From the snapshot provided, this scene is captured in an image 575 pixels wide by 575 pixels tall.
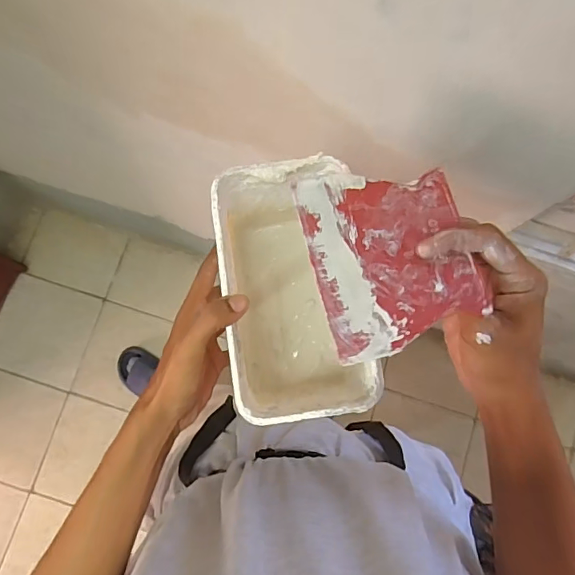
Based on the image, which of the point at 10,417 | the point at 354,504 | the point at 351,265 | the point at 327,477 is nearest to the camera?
the point at 351,265

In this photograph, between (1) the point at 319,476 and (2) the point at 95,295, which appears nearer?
(1) the point at 319,476

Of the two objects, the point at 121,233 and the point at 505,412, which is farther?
the point at 121,233

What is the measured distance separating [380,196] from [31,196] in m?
1.49

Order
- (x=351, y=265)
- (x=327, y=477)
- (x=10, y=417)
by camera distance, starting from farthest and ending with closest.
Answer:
(x=10, y=417) > (x=327, y=477) > (x=351, y=265)

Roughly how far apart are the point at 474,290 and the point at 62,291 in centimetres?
150.1

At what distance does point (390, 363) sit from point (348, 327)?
116.5cm

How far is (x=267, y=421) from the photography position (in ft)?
1.17

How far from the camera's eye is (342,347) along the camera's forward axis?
0.986ft

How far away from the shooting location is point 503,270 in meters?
0.32

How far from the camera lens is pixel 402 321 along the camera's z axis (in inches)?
12.04

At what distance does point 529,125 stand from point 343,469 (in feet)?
1.21

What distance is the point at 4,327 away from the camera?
1.53 metres

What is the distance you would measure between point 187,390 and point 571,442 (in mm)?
1470

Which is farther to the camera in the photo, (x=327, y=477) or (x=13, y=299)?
(x=13, y=299)

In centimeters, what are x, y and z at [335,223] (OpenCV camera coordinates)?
(3.1, -4.2, 32.2)

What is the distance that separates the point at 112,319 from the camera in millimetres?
1545

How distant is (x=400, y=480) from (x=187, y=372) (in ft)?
0.64

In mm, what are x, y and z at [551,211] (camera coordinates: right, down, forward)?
(406, -118, 753)

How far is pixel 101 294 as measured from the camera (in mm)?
1555

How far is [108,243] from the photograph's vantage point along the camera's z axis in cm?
157.2

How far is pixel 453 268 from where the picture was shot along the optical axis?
321 mm

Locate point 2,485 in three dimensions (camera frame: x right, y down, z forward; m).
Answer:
(-0.815, 0.567, 1.403)
